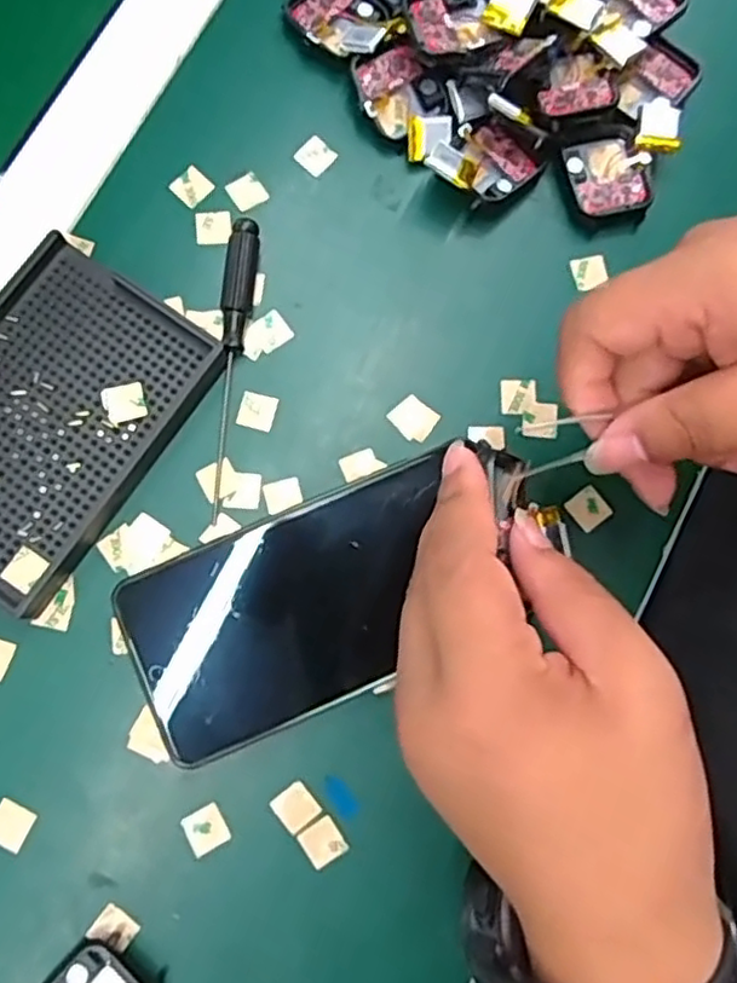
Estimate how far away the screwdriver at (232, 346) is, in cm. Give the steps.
Edge pixels: (248, 218), (212, 519)
Actual size across the view ≈ 13.1 cm
Size in pixels = √((248 − 212)² + (519 − 218)²) = 303 px
Focal length ≈ 760 px
Distance = focal length × actual size / size in pixels = 760 × 13.1 / 303 = 32.9 cm
